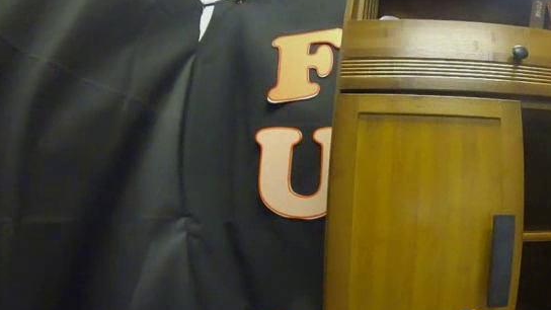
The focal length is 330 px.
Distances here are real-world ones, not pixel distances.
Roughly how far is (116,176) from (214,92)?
0.511 meters

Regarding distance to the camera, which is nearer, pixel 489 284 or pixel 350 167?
pixel 489 284

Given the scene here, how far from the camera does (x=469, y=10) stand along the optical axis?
77.9 centimetres

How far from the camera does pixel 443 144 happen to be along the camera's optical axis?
16.37 inches

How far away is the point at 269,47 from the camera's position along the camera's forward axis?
1169 millimetres

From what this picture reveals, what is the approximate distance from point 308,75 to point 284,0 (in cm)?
46.1

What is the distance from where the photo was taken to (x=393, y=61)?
47.0 cm

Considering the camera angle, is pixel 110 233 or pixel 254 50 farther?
pixel 254 50

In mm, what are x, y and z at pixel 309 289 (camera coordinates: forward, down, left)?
(1003, 508, -89)

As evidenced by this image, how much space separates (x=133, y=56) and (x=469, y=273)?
1069 mm

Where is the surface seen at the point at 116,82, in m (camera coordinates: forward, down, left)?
(0.867, -0.238, 0.491)

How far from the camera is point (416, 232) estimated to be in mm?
410

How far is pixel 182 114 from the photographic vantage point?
116.7 centimetres

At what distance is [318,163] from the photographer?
99.7cm

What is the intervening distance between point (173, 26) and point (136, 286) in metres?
0.997

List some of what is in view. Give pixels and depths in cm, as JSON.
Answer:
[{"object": "wooden shoe cabinet", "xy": [486, 57], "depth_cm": 40.9}, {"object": "dark vertical handle", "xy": [501, 260], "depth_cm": 32.2}]

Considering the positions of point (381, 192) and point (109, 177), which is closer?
point (381, 192)

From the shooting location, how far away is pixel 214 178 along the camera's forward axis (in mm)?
1160
